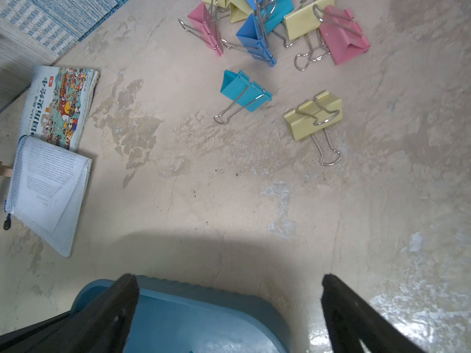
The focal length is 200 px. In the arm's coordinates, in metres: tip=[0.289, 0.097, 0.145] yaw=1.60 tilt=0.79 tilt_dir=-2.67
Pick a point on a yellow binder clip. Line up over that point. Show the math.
Yellow binder clip: pixel (319, 112)
Going straight down, the gripper lands at: (278, 253)
Gap right in the picture ≈ 0.051 m
Gap up in the picture ≈ 0.132 m
Picture right, in the arm's axes = (cos(yaw), sin(yaw)) = (cos(1.60), sin(1.60)) = (-0.029, 1.000)
Picture up, in the arm's axes = (-sin(yaw), cos(yaw)) = (-1.000, -0.029)
Move = gap right * picture right + gap up * picture up = 0.051 * (-0.029, 1.000) + 0.132 * (-1.000, -0.029) = (-0.133, 0.047) m
Goal = tip + move = (0.289, 0.097) + (-0.133, 0.047) = (0.156, 0.144) m
Distance to move = sqrt((-0.133)^2 + 0.047^2) = 0.141 m
Lined up before the move (within 0.02 m)? 0.141 >= 0.02, so no
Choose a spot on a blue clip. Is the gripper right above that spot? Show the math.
Blue clip: pixel (246, 93)
Going straight down, the gripper lands at: (278, 253)
Gap right in the picture ≈ -0.022 m
Gap up in the picture ≈ 0.163 m
Picture right, in the arm's axes = (cos(yaw), sin(yaw)) = (cos(1.60), sin(1.60)) = (-0.029, 1.000)
Picture up, in the arm's axes = (-sin(yaw), cos(yaw)) = (-1.000, -0.029)
Move = gap right * picture right + gap up * picture up = -0.022 * (-0.029, 1.000) + 0.163 * (-1.000, -0.029) = (-0.162, -0.027) m
Goal = tip + move = (0.289, 0.097) + (-0.162, -0.027) = (0.127, 0.070) m
Distance to move = sqrt((-0.162)^2 + (-0.027)^2) = 0.164 m
Lined up (within 0.02 m)? 0.164 >= 0.02, so no
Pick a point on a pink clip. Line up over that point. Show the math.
Pink clip: pixel (346, 42)
Going straight down, the gripper lands at: (278, 253)
Gap right in the picture ≈ 0.082 m
Gap up in the picture ≈ 0.195 m
Picture right, in the arm's axes = (cos(yaw), sin(yaw)) = (cos(1.60), sin(1.60)) = (-0.029, 1.000)
Picture up, in the arm's axes = (-sin(yaw), cos(yaw)) = (-1.000, -0.029)
Move = gap right * picture right + gap up * picture up = 0.082 * (-0.029, 1.000) + 0.195 * (-1.000, -0.029) = (-0.197, 0.076) m
Goal = tip + move = (0.289, 0.097) + (-0.197, 0.076) = (0.092, 0.173) m
Distance to move = sqrt((-0.197)^2 + 0.076^2) = 0.211 m
Lined up before the move (within 0.02 m)? 0.211 >= 0.02, so no
